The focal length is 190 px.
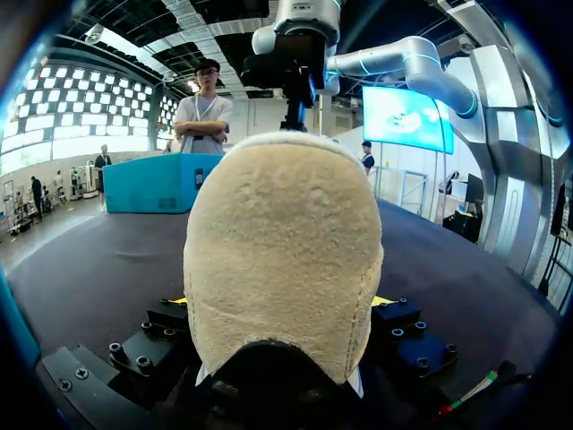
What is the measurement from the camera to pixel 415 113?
135.4 centimetres

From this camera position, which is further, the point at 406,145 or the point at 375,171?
the point at 375,171

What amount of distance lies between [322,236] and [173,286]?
0.565 feet

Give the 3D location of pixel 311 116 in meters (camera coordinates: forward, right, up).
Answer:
(5.627, 0.874, 3.414)

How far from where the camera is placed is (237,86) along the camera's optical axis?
494.9cm

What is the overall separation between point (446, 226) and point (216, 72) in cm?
291.3

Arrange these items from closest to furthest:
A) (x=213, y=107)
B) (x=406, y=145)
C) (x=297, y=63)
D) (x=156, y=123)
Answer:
(x=297, y=63)
(x=213, y=107)
(x=406, y=145)
(x=156, y=123)

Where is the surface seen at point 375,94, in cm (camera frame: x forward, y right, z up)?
(151.8, 96.1, 132.2)

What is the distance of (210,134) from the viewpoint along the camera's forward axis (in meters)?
1.147

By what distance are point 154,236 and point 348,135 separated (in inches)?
220.13

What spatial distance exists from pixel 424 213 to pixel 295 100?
3555mm

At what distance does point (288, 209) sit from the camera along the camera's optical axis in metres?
0.051

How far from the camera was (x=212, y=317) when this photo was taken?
0.050 m

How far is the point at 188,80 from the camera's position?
429.5cm

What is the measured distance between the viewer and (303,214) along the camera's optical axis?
51 mm

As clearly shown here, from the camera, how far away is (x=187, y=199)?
41.6 cm

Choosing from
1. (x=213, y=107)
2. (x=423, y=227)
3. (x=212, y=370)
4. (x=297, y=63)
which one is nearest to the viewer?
(x=212, y=370)

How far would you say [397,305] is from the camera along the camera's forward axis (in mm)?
73

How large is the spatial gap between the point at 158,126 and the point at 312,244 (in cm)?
728.2

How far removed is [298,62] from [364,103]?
6.486 ft

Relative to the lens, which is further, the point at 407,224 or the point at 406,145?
the point at 406,145

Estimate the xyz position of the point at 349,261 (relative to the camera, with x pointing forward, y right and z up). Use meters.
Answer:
(0.052, 0.019, -0.012)

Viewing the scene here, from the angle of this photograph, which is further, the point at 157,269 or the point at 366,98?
the point at 366,98
